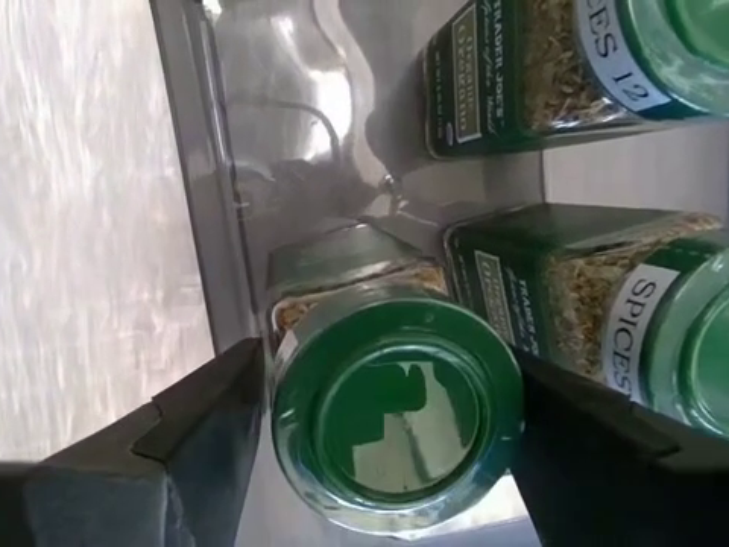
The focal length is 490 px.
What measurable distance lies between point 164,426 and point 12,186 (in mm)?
152

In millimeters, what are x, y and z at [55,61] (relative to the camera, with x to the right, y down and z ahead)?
(-108, -74, 163)

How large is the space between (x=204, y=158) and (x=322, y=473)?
5.24 inches

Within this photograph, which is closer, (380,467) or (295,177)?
(380,467)

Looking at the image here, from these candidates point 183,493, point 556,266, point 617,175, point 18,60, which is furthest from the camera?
point 617,175

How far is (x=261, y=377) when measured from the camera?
0.10 meters

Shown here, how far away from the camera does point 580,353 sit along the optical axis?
0.12 m

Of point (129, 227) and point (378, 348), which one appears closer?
point (378, 348)

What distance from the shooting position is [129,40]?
0.17 m

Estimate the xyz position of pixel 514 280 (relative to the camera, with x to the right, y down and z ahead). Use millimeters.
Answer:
(41, 2, 139)

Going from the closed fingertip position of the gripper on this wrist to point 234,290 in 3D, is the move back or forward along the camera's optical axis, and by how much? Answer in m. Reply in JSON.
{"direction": "forward", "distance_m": 0.078}

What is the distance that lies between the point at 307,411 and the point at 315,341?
0.039ft

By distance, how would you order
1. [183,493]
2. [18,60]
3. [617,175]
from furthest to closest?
1. [617,175]
2. [18,60]
3. [183,493]

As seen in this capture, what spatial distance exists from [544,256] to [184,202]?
0.13 metres

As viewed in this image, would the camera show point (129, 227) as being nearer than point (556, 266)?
No

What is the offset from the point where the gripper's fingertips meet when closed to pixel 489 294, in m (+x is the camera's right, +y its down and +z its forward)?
(0.036, -0.013, 0.047)

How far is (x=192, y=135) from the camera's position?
6.91 inches

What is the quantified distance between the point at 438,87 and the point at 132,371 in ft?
0.51

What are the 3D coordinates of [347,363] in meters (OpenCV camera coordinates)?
(-0.003, 0.015, 0.079)

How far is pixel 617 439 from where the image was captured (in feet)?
0.22

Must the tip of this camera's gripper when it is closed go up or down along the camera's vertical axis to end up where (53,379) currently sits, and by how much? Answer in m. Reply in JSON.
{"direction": "down", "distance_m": 0.022}

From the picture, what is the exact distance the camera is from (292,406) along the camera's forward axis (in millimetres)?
80

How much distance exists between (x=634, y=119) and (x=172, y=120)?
0.15 meters

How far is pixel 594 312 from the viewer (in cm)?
11.0

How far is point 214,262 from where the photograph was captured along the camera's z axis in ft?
0.60

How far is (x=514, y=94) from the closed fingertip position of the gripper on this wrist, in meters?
0.07

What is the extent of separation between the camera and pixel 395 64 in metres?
0.18
